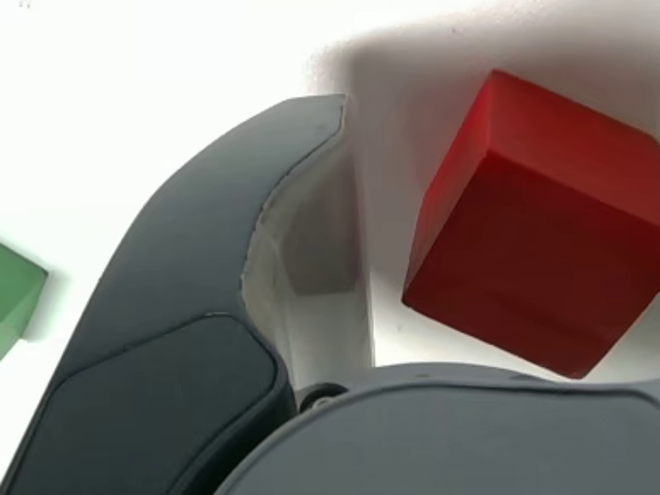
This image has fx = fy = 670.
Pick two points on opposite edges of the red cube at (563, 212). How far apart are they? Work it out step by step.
True size ≈ 5.3 cm
Edges: (504, 349), (606, 116)
Size in the image = √((606 − 504)² + (349 − 116)²) = 254 px
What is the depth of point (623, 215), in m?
0.113
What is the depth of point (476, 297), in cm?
12.4
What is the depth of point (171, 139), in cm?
17.4
